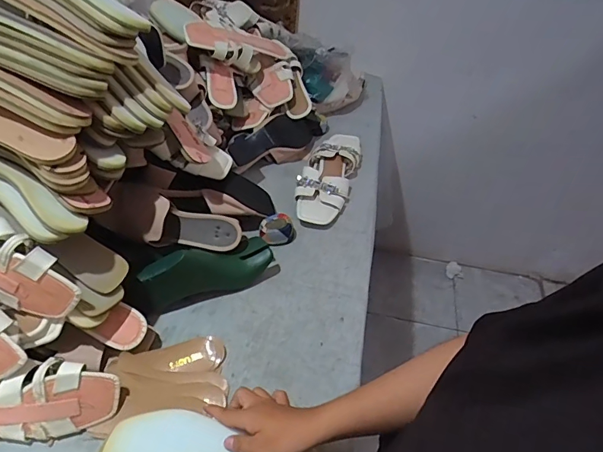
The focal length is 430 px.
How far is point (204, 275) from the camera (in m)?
0.650
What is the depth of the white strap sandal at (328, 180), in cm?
89.4
